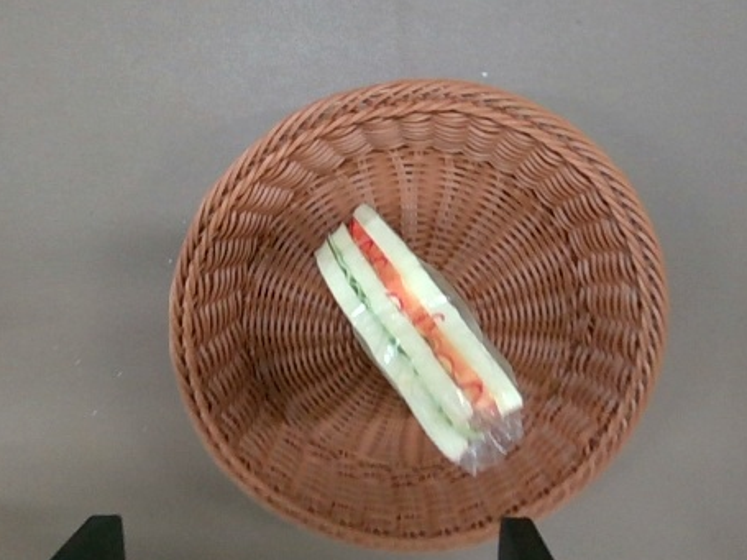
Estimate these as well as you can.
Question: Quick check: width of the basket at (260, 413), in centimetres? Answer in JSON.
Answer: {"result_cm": 28.9}

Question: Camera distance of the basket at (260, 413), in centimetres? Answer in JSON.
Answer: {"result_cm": 42.5}

